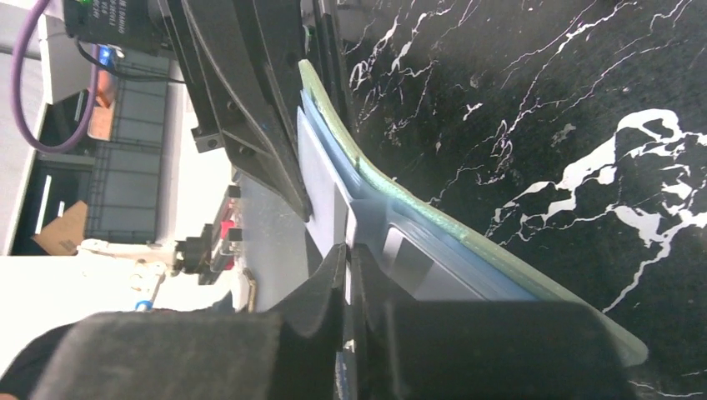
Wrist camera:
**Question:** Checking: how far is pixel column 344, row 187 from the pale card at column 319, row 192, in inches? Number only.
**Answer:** 1

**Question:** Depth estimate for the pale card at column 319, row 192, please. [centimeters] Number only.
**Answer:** 17

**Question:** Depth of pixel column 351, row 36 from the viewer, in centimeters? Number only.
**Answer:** 39

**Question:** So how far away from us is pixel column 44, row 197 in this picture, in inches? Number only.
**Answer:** 82

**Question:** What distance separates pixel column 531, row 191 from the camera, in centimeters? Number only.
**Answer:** 18

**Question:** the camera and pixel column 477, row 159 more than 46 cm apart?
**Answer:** No.

